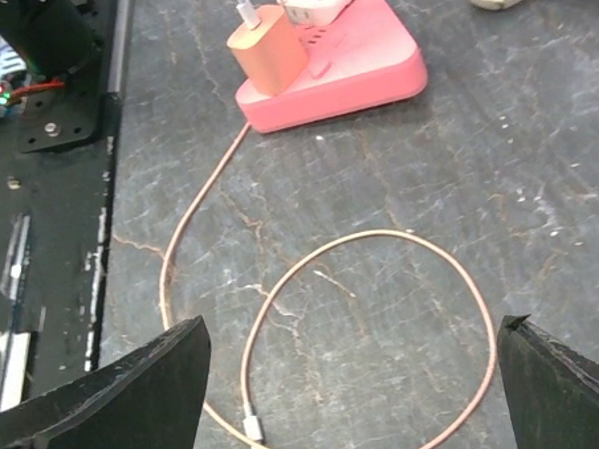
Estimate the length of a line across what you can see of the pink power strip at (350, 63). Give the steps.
Real size ≈ 12.7 cm
Edge pixels: (252, 125), (406, 29)
Size in pixels = sqrt((406 - 252)^2 + (125 - 29)^2) = 181 px
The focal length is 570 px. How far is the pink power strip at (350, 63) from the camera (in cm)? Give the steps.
Depth = focal length * real size / size in pixels = 570 * 12.7 / 181 = 40.0 cm
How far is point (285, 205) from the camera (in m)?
0.40
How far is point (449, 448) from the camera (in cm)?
30.8
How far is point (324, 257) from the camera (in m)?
0.38
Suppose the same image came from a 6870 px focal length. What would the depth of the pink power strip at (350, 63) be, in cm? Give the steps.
Depth = focal length * real size / size in pixels = 6870 * 12.7 / 181 = 482.0 cm
